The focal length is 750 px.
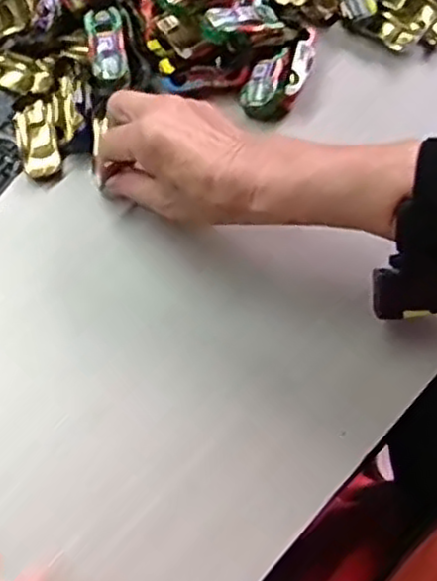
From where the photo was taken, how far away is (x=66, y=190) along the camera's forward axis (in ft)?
1.716

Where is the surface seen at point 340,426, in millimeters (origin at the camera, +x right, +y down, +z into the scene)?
(75, 84, 467)

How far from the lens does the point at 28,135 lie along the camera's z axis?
548mm

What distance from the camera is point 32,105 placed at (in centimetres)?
54.3

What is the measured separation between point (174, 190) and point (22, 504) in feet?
0.687

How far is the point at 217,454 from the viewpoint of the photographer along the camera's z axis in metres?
0.464

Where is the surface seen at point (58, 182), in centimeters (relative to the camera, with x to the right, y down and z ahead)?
(-11.4, -7.7, 52.6)

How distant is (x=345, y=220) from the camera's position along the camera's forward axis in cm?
43.2

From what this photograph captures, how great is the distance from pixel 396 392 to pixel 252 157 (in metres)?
0.170

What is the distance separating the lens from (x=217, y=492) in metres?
0.452

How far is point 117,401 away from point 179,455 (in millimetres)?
52

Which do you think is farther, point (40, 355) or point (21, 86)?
point (21, 86)

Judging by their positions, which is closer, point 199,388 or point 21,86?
point 199,388

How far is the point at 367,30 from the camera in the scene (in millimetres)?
561

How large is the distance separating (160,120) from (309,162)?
0.093 m

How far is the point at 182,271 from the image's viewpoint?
1.660 ft

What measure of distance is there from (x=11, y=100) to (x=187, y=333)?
0.733ft

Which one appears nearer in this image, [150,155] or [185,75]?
[150,155]

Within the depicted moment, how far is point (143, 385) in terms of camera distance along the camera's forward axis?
47.9 cm

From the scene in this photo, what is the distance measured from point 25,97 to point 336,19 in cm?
24.0

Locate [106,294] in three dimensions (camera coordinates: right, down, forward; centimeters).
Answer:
(-7.5, 0.3, 49.6)
